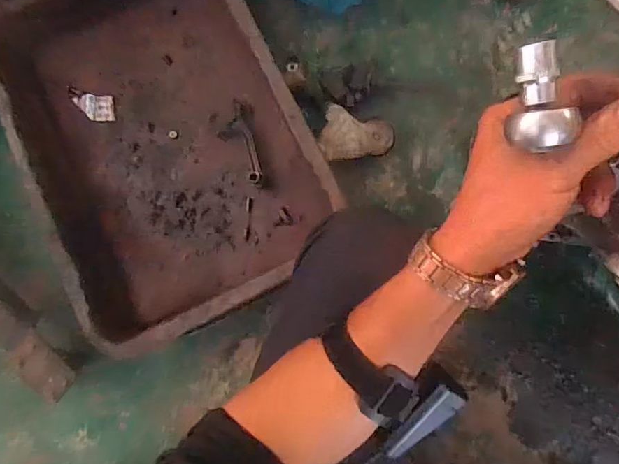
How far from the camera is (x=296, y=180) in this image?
0.74m

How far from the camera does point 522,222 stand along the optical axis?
0.783ft

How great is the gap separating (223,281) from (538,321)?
1.645 feet

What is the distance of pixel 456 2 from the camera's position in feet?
2.38

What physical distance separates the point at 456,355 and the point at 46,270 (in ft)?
2.19

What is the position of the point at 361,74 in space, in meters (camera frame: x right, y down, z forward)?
(0.086, -0.264, 0.726)

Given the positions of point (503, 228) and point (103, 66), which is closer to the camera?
point (503, 228)

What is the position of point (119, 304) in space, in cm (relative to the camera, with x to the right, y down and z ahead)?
(-31.2, 11.8, 73.1)

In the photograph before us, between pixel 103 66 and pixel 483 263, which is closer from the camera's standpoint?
pixel 483 263

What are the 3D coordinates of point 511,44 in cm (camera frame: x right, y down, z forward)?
(33.4, -31.2, 71.8)

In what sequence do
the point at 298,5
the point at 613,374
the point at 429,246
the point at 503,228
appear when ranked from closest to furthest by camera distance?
the point at 503,228
the point at 429,246
the point at 613,374
the point at 298,5

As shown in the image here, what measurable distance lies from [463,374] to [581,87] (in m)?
0.55

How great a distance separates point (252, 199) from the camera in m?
0.75

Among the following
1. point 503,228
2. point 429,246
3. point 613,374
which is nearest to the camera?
point 503,228

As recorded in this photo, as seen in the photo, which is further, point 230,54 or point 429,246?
point 230,54

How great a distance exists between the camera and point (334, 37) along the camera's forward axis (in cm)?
74.6

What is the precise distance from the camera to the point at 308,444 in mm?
299

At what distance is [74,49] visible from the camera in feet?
2.59

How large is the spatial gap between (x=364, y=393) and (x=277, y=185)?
0.50 m

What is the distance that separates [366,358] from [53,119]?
743mm

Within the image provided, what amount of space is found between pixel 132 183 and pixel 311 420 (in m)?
0.61

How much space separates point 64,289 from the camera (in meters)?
0.69

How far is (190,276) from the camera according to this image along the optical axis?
2.423ft
